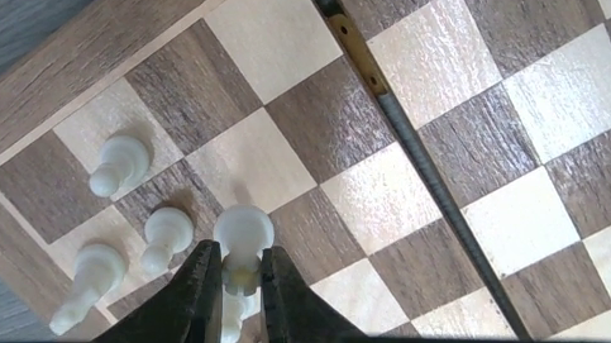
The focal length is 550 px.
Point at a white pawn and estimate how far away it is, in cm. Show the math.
Location: (118, 176)
Opposite edges: (111, 195), (132, 138)
Size in the image = sqrt((132 - 111)**2 + (195 - 138)**2) = 61 px
Physical size ~ 1.8 cm
Depth = focal length * physical size / size in the image = 550 * 1.8 / 61 = 16.2 cm
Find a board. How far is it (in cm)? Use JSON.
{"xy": [505, 3], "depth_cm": 14.8}
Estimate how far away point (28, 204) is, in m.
0.183
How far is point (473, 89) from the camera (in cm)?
15.8
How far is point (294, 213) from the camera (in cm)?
17.7
